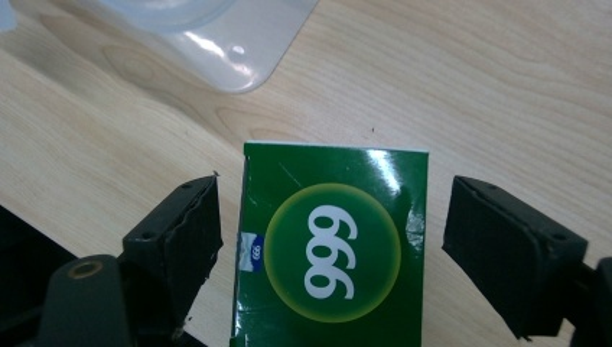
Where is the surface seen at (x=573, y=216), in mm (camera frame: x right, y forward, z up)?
(163, 189, -26)

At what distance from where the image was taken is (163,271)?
6.6 cm

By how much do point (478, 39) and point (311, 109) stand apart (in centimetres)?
11.8

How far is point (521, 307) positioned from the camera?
0.069m

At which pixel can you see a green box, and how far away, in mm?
(332, 245), 118 mm

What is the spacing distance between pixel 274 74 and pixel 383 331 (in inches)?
6.54

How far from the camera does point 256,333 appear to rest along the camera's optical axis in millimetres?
117

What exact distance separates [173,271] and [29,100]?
0.792 feet

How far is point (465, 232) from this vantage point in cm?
8.9

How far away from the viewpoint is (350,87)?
207 mm

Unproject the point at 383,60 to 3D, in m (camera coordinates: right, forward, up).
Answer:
(0.051, 0.207, 0.075)

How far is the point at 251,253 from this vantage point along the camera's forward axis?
121mm

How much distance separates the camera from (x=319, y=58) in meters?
0.211

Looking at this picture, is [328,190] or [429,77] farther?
[429,77]

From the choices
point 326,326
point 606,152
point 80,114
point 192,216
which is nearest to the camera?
point 192,216

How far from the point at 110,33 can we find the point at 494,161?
0.907 feet

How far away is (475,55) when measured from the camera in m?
0.203

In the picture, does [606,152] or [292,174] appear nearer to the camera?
[292,174]
